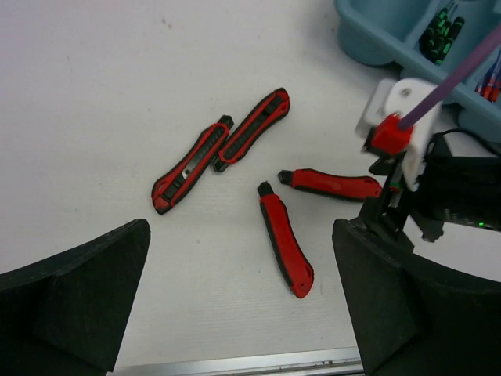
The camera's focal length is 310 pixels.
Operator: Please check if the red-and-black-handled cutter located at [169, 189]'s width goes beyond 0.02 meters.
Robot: yes
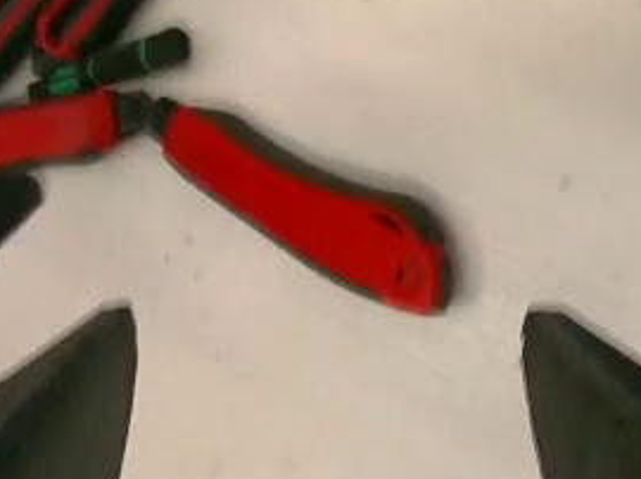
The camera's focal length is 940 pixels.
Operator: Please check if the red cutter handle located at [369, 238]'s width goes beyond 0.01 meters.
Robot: yes
